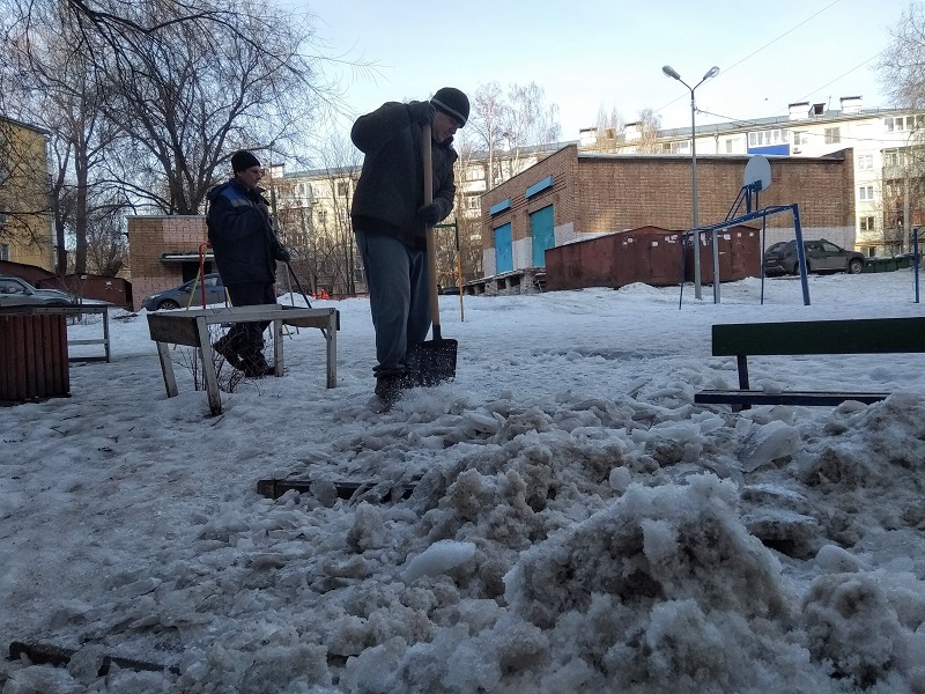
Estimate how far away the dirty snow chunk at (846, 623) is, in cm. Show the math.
Edges: (859, 572), (859, 686)
Actual size ≈ 19.8 cm
Size in pixels = 686 − 572 = 114 px
Focal length ≈ 740 px
Distance from the camera = focal length × actual size ÷ size in pixels = 740 × 19.8 ÷ 114 = 128.5 cm
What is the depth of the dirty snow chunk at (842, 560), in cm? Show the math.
Edges: (816, 554), (863, 569)
Actual size ≈ 11.6 cm
Size in pixels = √((863 − 816)² + (569 − 554)²) = 49 px
Distance from the camera = focal length × actual size ÷ size in pixels = 740 × 11.6 ÷ 49 = 175.2 cm
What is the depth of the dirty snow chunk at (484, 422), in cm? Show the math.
Edges: (462, 415), (501, 425)
Actual size ≈ 17.1 cm
Size in pixels = √((501 − 462)² + (425 − 415)²) = 40 px
Distance from the camera = focal length × actual size ÷ size in pixels = 740 × 17.1 ÷ 40 = 316.4 cm
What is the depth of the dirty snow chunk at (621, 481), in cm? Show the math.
Edges: (620, 466), (620, 492)
Actual size ≈ 8.2 cm
Size in pixels = 492 − 466 = 26 px
Distance from the camera = focal length × actual size ÷ size in pixels = 740 × 8.2 ÷ 26 = 233.4 cm
